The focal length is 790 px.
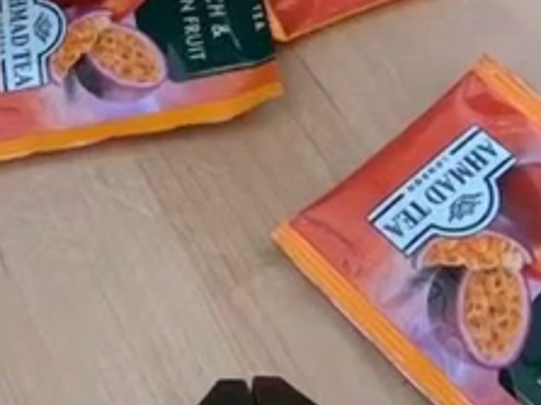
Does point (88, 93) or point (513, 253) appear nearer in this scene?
point (513, 253)

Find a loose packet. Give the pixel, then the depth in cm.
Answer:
(532, 284), 15.9 cm

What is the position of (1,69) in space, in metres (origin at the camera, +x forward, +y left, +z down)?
(0.187, 0.065, -0.032)

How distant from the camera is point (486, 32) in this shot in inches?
7.62

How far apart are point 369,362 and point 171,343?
4.0 centimetres

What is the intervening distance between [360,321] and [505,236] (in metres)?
0.034

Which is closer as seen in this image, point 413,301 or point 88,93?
point 413,301

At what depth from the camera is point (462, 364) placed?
15.3 centimetres

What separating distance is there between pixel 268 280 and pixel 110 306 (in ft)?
0.111

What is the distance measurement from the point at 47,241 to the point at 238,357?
5.0 cm

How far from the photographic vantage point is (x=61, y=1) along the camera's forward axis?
19.5 centimetres

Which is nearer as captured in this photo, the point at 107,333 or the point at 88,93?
the point at 107,333

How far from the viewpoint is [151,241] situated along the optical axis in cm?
17.0

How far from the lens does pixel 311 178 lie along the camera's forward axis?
0.177 metres

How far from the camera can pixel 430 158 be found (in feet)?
0.566

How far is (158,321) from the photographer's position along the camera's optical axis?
16.1 cm

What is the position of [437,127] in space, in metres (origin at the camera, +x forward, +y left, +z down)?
(0.177, -0.035, -0.016)

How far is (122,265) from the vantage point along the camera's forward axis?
0.167 m
